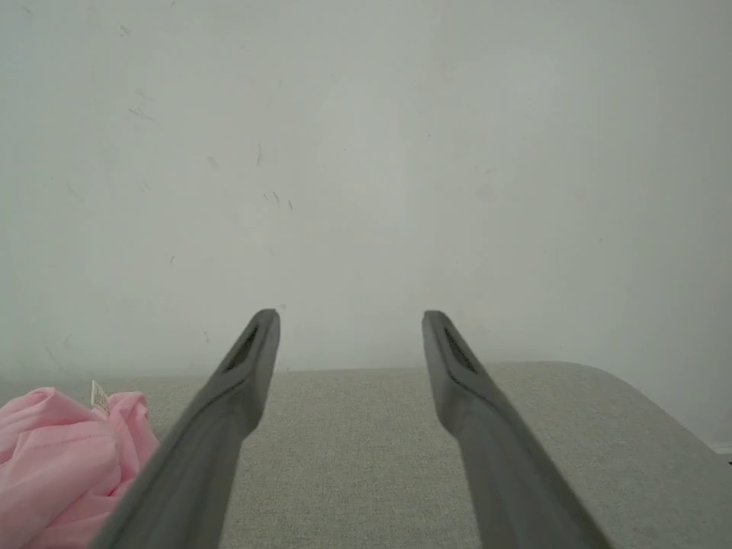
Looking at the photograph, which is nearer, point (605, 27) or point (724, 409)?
point (605, 27)

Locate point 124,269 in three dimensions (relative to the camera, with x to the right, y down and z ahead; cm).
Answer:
(-35.5, -0.8, 53.9)

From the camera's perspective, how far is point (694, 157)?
495mm

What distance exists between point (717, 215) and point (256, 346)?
673mm

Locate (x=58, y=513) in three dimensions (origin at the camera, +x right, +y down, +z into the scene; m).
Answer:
(-0.175, 0.136, 0.192)

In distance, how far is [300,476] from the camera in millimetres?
284

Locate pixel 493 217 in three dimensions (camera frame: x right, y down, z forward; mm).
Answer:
(172, -76, 518)

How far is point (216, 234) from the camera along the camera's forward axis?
1.722ft

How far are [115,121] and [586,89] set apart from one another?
0.588 m

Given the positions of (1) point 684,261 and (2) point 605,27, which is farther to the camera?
(1) point 684,261

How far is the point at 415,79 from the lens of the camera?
46.8 cm

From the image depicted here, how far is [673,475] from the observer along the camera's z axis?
289 mm

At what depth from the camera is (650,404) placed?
39.0cm

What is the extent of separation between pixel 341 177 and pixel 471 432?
459 mm

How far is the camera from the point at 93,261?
0.535 metres

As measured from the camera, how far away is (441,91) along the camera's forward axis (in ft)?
1.547

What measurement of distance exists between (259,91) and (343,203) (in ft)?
0.551

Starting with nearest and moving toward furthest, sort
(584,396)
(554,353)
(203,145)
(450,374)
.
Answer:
1. (450,374)
2. (584,396)
3. (203,145)
4. (554,353)

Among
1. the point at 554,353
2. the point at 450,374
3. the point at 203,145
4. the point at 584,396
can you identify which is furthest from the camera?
the point at 554,353

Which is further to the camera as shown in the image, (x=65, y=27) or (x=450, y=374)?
(x=65, y=27)

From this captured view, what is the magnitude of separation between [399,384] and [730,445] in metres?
0.662

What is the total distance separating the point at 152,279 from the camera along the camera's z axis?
1.787 feet

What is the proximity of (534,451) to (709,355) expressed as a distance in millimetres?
738
